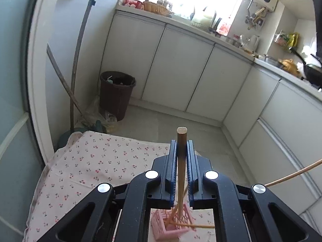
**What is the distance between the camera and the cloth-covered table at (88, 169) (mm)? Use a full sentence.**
Along the camera's viewing axis, the cloth-covered table at (88, 169) is 389 millimeters out.

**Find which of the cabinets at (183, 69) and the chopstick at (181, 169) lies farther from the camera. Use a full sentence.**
Ranking the cabinets at (183, 69) and the chopstick at (181, 169) by depth, the farther comes out as the cabinets.

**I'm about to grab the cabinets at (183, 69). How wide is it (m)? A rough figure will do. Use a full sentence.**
Side to side, the width of the cabinets at (183, 69) is about 0.39 meters.

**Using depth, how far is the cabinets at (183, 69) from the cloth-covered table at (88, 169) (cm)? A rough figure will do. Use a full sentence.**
Measured point to point, the cabinets at (183, 69) and the cloth-covered table at (88, 169) are 98 centimeters apart.

